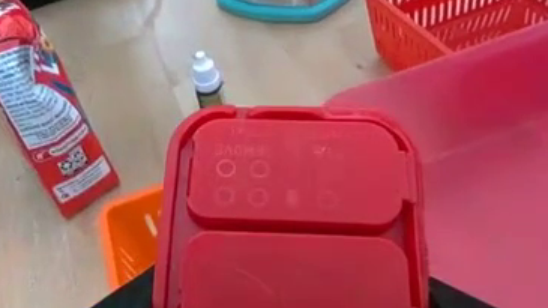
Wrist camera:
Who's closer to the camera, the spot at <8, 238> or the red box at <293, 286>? The red box at <293, 286>
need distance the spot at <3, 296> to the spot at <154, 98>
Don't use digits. Eighteen centimetres
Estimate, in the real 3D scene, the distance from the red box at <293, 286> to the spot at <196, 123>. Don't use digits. Four centimetres
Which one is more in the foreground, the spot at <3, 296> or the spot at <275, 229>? The spot at <275, 229>
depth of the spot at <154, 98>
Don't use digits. Thirty-seven centimetres
